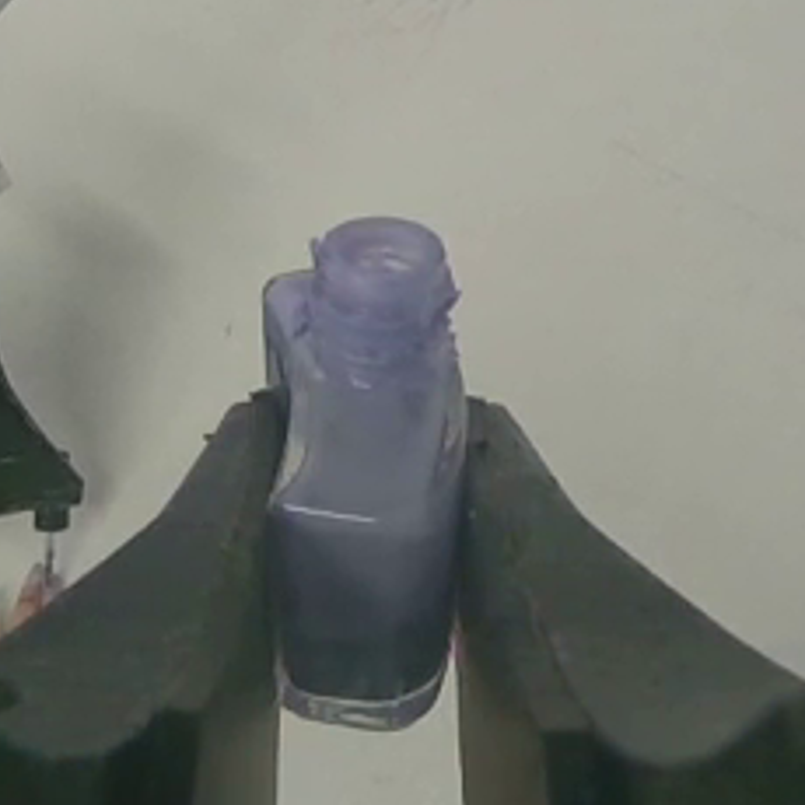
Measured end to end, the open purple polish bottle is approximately 4.8 centimetres.
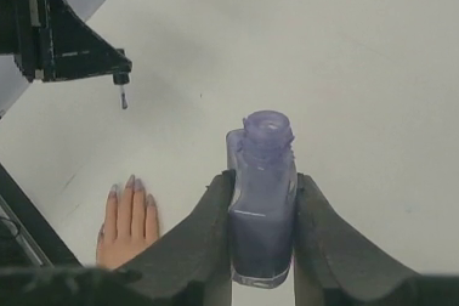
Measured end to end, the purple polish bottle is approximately 4.7 centimetres.
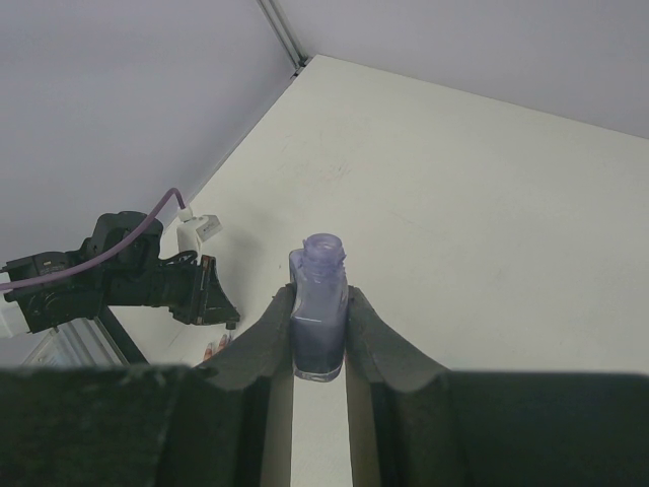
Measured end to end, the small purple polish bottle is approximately 4.8 centimetres.
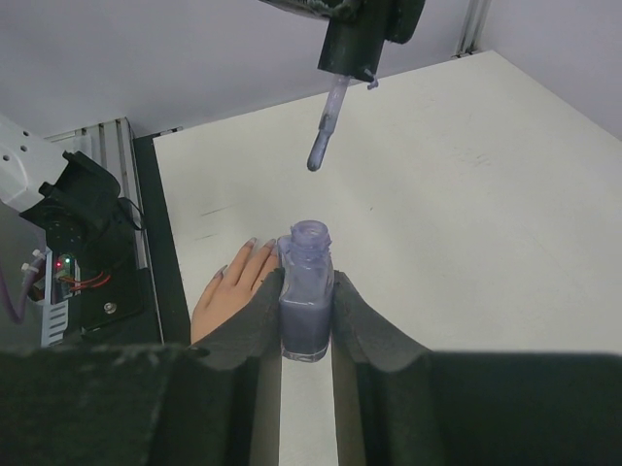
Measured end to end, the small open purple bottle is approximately 4.7 centimetres.
